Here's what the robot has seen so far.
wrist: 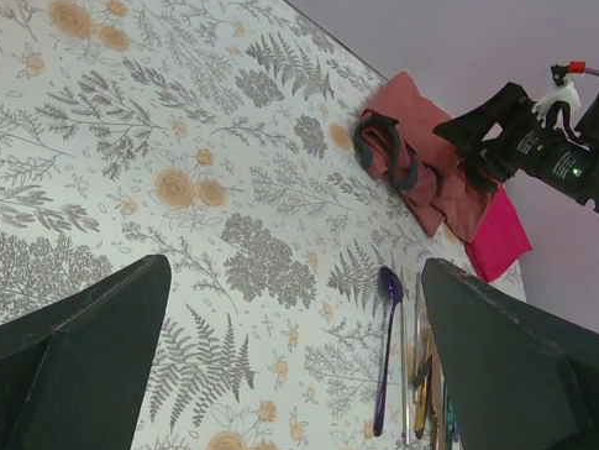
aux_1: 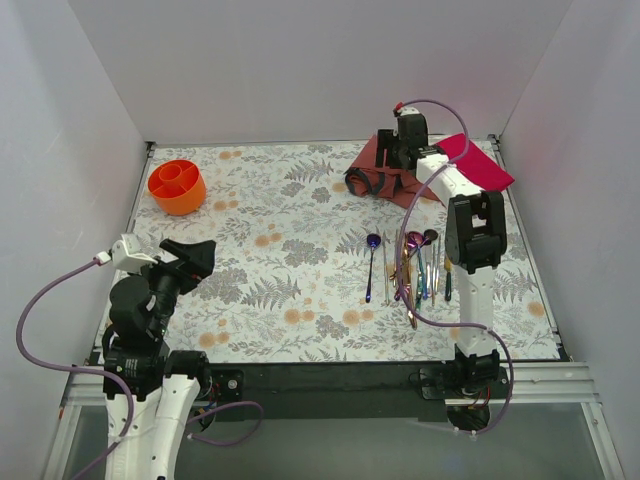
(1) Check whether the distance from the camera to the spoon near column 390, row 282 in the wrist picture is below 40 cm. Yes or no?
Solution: no
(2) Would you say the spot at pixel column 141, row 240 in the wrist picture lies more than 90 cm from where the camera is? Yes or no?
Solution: no
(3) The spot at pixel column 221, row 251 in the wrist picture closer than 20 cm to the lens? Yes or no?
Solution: no
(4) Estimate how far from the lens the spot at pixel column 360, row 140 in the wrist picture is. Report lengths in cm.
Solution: 67.6 cm
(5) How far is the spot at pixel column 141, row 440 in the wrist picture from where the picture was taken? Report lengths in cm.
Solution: 36.0 cm
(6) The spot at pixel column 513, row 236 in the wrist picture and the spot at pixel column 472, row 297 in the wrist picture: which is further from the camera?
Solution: the spot at pixel column 513, row 236 in the wrist picture
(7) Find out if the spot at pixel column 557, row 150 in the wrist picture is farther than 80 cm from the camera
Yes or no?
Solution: no
